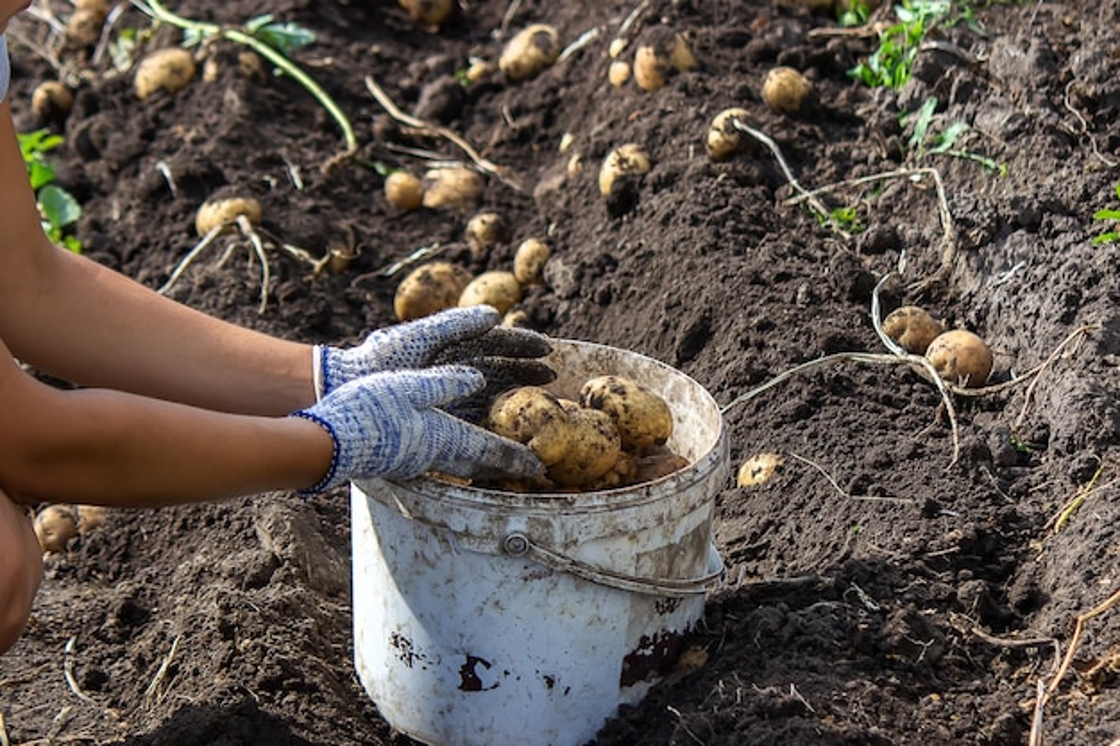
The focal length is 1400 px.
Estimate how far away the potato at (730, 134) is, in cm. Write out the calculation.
Endpoints: (726, 109), (726, 158)
Real size: about 14.0 cm
Size in the image = 158 - 109 = 49 px
Distance from the camera = focal length * real size / size in the image = 1400 * 14.0 / 49 = 400.0 cm
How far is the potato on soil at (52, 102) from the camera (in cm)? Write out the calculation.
Endpoints: (49, 80), (49, 123)
Real size: about 16.5 cm
Size in the image = 123 - 80 = 43 px
Distance from the camera = focal length * real size / size in the image = 1400 * 16.5 / 43 = 537.2 cm
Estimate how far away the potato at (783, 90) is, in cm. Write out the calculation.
Endpoints: (761, 89), (813, 89)
Real size: about 15.2 cm
Size in the image = 813 - 761 = 52 px
Distance from the camera = focal length * real size / size in the image = 1400 * 15.2 / 52 = 409.2 cm
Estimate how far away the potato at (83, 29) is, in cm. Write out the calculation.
Endpoints: (65, 28), (102, 28)
Real size: about 15.7 cm
Size in the image = 102 - 65 = 37 px
Distance from the camera = focal length * real size / size in the image = 1400 * 15.7 / 37 = 594.1 cm
